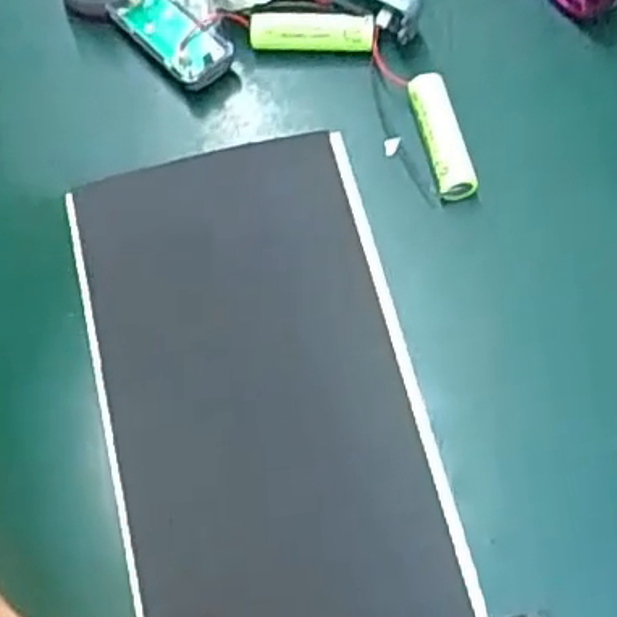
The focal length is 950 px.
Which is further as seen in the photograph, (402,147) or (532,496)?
(402,147)

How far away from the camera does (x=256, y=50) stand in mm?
389

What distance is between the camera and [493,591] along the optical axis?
11.89 inches

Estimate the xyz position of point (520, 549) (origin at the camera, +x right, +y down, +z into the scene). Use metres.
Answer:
(0.069, 0.079, 0.308)

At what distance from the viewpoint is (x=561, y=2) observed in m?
0.383

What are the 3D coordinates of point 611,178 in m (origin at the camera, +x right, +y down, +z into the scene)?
(0.117, -0.050, 0.364)

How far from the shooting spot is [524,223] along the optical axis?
362 mm

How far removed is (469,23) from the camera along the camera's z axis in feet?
1.283

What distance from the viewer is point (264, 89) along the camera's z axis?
0.389 metres

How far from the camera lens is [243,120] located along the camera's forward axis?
0.378 meters

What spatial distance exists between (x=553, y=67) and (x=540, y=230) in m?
0.073

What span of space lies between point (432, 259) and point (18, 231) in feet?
0.522

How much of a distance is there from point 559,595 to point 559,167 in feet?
0.535

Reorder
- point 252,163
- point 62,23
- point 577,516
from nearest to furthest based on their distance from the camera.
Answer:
point 577,516, point 252,163, point 62,23

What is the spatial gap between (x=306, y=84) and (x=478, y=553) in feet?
0.649

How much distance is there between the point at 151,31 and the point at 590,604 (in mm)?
278

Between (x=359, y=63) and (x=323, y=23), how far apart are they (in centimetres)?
2.2

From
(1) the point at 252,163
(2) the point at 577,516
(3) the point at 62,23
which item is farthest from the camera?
(3) the point at 62,23

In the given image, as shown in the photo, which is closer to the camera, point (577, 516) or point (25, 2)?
point (577, 516)

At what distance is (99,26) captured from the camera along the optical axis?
1.302ft

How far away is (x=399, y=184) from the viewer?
366mm

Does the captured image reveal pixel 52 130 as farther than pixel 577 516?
Yes

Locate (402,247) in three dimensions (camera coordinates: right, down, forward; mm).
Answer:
(36, -23, 356)
